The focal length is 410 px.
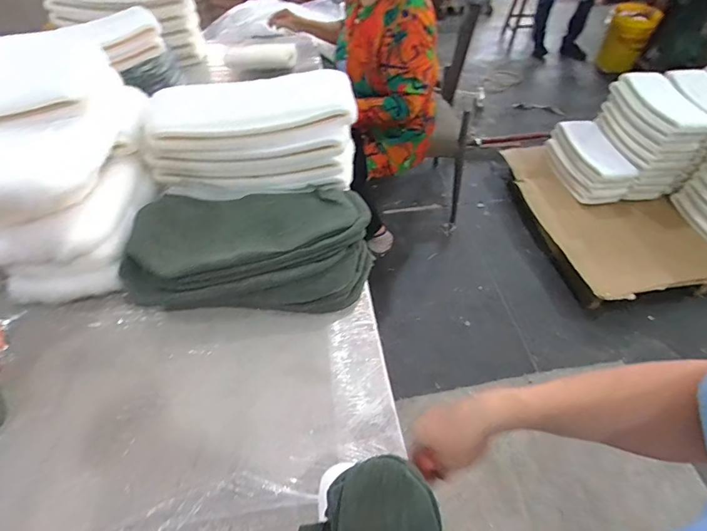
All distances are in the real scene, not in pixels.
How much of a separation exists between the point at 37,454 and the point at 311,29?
5.396 ft

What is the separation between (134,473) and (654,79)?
2.40 m

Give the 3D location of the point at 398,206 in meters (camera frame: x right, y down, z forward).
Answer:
(0.229, -0.298, 2.087)

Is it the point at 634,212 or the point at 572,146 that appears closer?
the point at 634,212

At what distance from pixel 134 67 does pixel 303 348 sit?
1.02 metres

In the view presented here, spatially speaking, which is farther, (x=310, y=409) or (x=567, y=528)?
(x=567, y=528)

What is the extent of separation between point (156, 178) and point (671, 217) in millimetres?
2047

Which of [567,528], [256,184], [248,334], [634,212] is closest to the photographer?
[248,334]

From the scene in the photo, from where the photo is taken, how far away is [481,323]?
1676 mm

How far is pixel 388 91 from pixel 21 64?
0.97 meters

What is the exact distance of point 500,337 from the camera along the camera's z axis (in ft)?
5.38

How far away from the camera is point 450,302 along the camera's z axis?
5.630ft

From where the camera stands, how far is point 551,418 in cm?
42.2

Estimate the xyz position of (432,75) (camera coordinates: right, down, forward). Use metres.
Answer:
(0.262, -0.633, 1.379)

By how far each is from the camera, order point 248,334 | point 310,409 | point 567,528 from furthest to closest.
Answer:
point 567,528
point 248,334
point 310,409

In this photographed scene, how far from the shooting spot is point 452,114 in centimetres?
185.6

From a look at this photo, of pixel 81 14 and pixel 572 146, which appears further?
pixel 572 146

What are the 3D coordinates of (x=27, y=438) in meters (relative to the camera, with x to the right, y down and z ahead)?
(-0.540, 0.286, 0.684)

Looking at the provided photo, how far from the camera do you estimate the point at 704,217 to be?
1761mm

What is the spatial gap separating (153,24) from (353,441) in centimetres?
128.6

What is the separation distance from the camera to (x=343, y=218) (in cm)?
86.1

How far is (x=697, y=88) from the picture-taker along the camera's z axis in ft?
6.04

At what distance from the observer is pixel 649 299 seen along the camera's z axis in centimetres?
161.7
